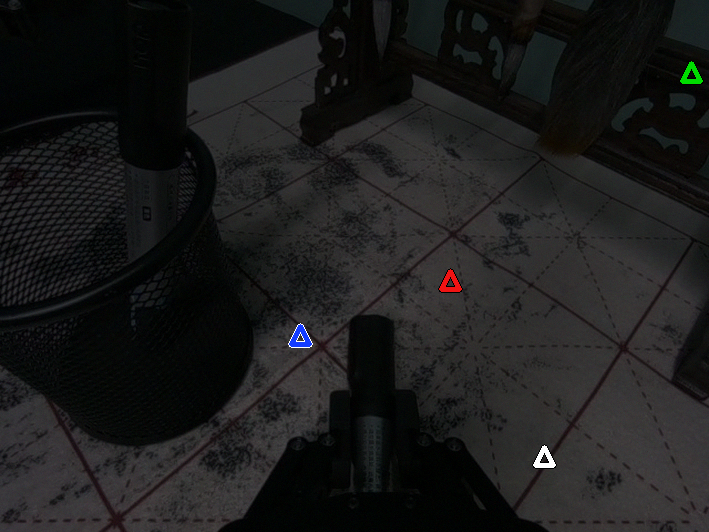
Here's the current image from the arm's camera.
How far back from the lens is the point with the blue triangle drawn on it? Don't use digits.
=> One hundred ninety-seven millimetres.
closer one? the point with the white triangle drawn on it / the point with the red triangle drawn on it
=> The point with the white triangle drawn on it.
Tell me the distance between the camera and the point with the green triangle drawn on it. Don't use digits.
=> One hundred sixty-two millimetres.
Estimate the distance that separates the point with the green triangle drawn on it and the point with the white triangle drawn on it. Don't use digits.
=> One hundred fifty-five millimetres.
